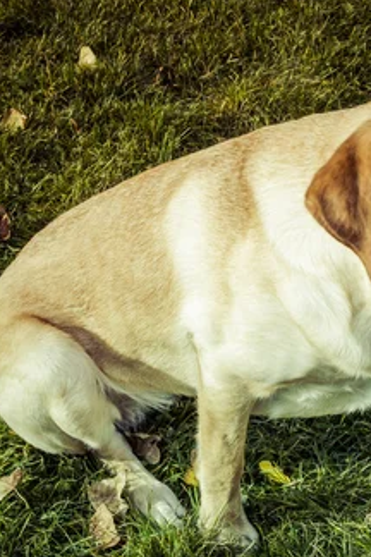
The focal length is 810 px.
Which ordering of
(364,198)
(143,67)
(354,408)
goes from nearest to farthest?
1. (364,198)
2. (354,408)
3. (143,67)

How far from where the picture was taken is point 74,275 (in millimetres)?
2804

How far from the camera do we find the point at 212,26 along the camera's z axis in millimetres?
4924

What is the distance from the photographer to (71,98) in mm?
4536

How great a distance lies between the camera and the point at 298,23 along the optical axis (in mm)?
4893

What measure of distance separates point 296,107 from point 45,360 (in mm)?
2350

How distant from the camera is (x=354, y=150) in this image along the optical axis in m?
2.05

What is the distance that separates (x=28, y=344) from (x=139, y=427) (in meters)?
0.75

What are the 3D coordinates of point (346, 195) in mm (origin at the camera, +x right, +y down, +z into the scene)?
(411, -213, 2036)

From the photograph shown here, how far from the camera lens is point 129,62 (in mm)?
4687

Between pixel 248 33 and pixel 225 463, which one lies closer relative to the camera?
pixel 225 463

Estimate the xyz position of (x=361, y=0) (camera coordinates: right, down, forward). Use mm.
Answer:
(1138, -1795, 5048)

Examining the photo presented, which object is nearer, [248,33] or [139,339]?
[139,339]

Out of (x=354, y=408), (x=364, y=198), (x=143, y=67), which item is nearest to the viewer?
(x=364, y=198)

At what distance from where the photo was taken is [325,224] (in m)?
2.05

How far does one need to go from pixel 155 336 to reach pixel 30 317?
441 millimetres

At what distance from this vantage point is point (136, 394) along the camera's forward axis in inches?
122

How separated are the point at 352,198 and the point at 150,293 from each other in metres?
0.88

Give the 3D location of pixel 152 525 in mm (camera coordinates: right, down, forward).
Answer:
(-113, 851, 2903)

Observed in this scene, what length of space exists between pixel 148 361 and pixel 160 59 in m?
2.45

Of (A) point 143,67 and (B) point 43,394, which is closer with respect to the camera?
(B) point 43,394

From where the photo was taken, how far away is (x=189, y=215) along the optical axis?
2586mm

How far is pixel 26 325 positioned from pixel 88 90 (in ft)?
7.08
